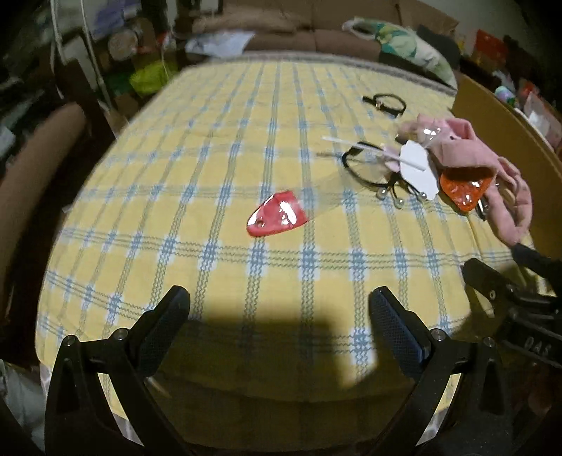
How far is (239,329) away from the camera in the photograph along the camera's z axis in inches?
3.92

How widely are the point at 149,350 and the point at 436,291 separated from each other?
0.153m

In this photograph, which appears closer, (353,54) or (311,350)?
(311,350)

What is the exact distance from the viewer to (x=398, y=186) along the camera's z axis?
152mm

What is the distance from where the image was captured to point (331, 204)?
142mm

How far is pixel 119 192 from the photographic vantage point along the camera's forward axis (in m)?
0.152

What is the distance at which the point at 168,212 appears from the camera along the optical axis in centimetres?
13.9

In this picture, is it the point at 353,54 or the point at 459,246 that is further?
the point at 353,54

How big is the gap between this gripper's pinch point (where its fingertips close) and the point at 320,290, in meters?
0.029

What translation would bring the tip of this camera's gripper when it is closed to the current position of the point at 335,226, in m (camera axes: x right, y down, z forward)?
(0.035, -0.035, 0.002)

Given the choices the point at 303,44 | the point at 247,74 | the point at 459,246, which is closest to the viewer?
the point at 459,246

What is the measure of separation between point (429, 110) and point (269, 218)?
0.345 meters

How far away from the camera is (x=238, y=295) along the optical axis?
109mm

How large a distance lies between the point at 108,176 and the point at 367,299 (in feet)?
0.805

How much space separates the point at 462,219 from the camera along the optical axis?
0.451 ft

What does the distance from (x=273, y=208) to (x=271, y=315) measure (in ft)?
0.212

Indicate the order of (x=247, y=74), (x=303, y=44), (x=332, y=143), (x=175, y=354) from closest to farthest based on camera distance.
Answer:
1. (x=175, y=354)
2. (x=332, y=143)
3. (x=247, y=74)
4. (x=303, y=44)

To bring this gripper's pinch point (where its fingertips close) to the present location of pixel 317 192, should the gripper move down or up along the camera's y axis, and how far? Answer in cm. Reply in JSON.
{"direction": "up", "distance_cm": 5.9}

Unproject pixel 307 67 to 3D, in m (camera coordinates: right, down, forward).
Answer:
(0.051, -0.292, 0.318)

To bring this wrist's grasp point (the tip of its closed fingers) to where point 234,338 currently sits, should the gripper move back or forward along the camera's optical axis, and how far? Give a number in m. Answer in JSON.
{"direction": "back", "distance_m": 0.034}

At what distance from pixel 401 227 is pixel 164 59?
4.104ft

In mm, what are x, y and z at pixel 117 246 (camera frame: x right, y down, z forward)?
(-117, 15, 124)

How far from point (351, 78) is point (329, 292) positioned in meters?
0.358

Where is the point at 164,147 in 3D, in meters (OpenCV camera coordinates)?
(-0.113, -0.078, 0.182)

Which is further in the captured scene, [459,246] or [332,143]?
[332,143]

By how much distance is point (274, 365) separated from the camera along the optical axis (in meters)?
0.089

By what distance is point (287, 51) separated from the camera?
2.322ft
